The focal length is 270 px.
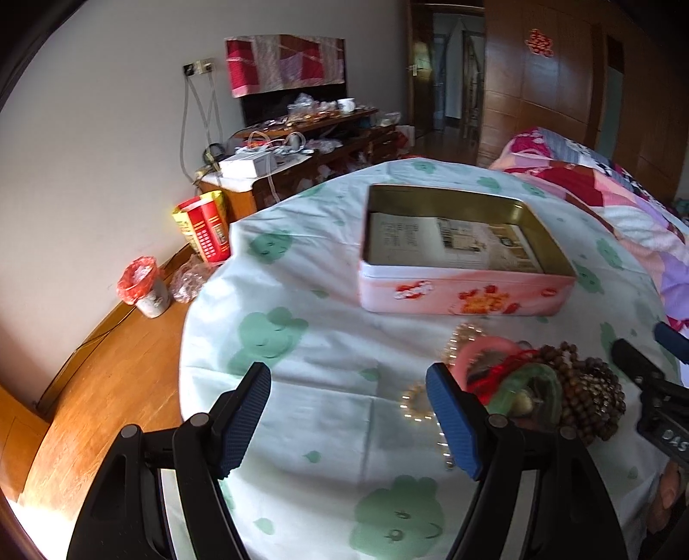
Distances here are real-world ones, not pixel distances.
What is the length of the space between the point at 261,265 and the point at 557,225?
0.407 meters

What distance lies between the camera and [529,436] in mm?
62

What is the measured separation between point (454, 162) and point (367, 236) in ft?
8.702

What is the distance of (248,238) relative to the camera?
269mm

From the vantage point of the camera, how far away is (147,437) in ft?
0.202

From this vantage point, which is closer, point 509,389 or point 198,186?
point 509,389

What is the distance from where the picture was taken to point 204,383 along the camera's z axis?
0.164m

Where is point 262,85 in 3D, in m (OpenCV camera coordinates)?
(-0.434, -1.076, 0.973)

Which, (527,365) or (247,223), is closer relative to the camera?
(527,365)

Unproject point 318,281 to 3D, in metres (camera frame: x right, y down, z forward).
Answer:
(-0.025, -0.014, 0.230)

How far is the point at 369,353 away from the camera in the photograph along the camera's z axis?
0.585ft

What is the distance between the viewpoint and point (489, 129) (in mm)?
2180

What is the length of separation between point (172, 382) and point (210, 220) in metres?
0.728

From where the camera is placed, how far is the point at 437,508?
10.0 centimetres

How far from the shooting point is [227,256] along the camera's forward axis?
1.193 meters

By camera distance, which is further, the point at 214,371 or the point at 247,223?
the point at 247,223

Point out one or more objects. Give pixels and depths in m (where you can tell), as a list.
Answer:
- red liner [144,286]: 0.872 m
- open pink tin box [465,254]: 0.256 m
- green bangle [529,387]
- pink bangle [482,349]
- cluttered cabinet [301,146]: 1.088 m
- red-yellow bag [202,226]: 1.063 m

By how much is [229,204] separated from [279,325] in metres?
1.168
